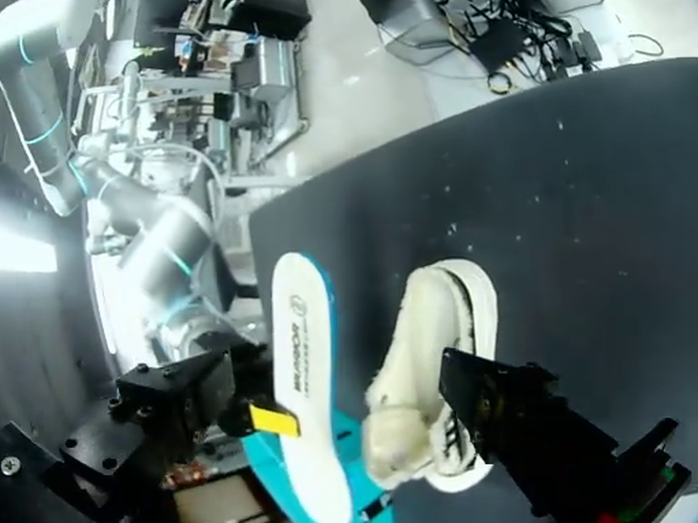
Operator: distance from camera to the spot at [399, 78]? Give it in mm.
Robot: Close to 1087 mm.
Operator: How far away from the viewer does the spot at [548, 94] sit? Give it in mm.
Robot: Approximately 159 mm.
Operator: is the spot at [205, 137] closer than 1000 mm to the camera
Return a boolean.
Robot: false
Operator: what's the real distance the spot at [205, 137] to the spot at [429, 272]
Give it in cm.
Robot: About 341.9 cm, straight-line.
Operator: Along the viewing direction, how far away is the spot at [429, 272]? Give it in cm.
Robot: Roughly 23.2 cm.
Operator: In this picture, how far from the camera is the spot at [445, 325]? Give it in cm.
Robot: Around 26.8 cm.
